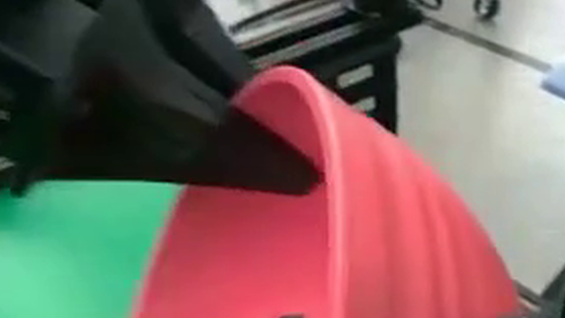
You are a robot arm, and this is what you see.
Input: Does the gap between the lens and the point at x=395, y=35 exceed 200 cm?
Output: no
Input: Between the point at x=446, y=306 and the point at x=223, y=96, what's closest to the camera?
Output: the point at x=446, y=306
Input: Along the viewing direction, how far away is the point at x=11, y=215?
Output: 55 cm
